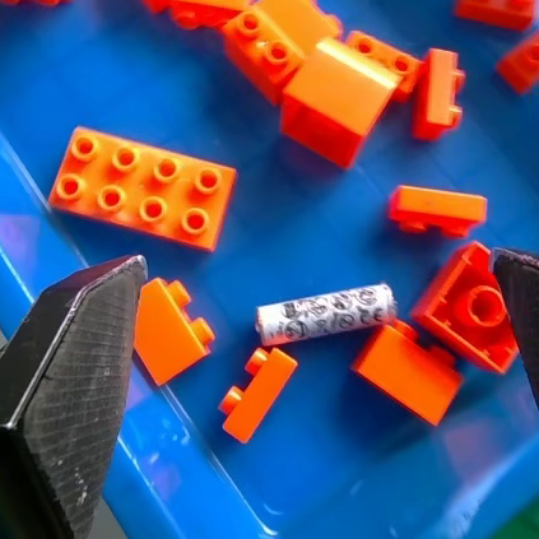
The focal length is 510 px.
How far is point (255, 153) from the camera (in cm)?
19.2
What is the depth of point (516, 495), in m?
0.12
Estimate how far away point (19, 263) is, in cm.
13.6
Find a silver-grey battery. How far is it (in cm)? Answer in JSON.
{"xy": [362, 307], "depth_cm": 16.8}
